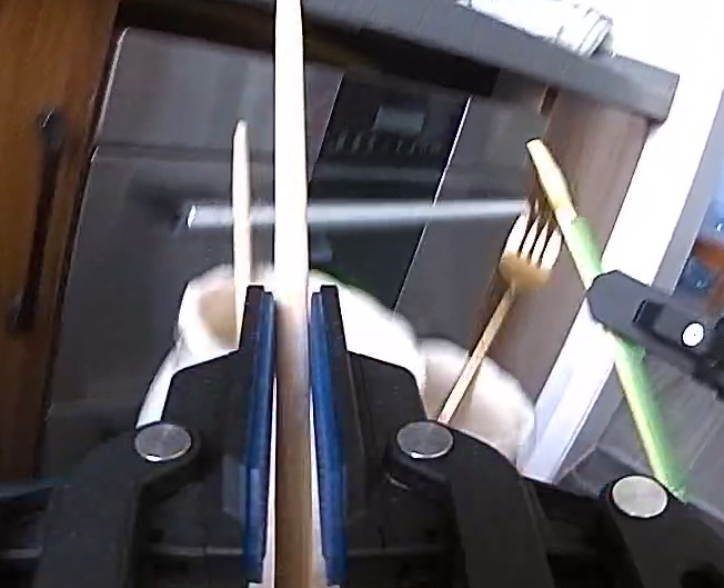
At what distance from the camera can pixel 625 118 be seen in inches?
41.14

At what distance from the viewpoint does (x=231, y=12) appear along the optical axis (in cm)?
46.1

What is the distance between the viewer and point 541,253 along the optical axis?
1.109 feet

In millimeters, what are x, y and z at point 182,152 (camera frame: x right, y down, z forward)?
(-121, -94, 443)

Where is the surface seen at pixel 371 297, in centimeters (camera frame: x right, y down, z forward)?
(1.0, 0.4, 71.0)

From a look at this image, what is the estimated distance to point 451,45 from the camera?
55.4 centimetres

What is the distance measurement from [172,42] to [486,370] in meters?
0.27

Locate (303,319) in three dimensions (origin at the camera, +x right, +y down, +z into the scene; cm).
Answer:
(-1.0, 0.5, 12.5)

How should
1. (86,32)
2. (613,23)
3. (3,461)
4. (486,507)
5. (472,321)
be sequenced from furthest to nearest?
(613,23) → (472,321) → (3,461) → (86,32) → (486,507)

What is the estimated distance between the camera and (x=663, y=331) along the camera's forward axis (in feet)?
0.64

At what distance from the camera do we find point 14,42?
1.050 feet

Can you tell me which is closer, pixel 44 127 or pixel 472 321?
pixel 44 127

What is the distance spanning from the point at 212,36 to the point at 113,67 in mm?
99

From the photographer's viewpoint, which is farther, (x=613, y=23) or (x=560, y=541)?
(x=613, y=23)

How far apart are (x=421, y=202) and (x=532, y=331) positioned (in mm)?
607

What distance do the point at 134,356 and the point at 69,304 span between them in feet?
0.28

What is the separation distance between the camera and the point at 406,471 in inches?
3.11

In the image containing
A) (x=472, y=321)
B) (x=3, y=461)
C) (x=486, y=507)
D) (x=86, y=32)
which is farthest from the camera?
(x=472, y=321)

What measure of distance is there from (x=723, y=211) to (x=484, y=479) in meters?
3.63

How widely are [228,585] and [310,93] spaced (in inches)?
18.44

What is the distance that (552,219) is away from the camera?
1.099ft

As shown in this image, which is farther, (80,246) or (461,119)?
(461,119)

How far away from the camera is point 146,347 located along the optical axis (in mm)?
512
